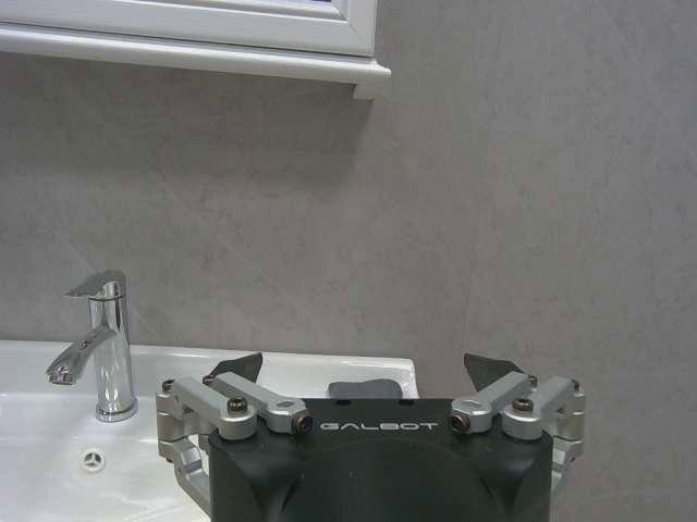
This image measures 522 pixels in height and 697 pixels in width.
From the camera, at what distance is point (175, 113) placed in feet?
1.804

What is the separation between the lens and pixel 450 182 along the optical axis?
59.1 centimetres

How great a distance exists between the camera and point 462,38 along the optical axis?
1.819 ft

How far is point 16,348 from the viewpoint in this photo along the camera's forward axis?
1.888 ft

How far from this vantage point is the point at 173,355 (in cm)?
59.3

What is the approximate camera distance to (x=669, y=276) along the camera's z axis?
0.637 m

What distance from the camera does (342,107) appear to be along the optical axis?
562 mm

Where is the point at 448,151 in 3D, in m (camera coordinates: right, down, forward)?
(0.145, -0.155, 0.582)

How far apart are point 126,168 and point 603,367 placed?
76.2cm

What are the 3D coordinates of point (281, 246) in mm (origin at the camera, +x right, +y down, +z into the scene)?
(-85, -25, 594)

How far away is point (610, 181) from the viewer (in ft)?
1.980

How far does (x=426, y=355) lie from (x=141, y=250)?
438 millimetres

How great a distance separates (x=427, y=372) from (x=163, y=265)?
416 millimetres

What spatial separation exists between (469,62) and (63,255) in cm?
60.9

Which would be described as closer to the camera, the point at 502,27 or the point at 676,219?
the point at 502,27

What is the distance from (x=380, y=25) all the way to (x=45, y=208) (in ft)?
1.659

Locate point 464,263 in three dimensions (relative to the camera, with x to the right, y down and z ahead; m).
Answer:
(0.177, -0.001, 0.616)

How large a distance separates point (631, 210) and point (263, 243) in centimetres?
53.6

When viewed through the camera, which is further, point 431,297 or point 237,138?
point 431,297

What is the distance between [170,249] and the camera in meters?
0.585

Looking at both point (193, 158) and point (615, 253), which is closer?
point (193, 158)
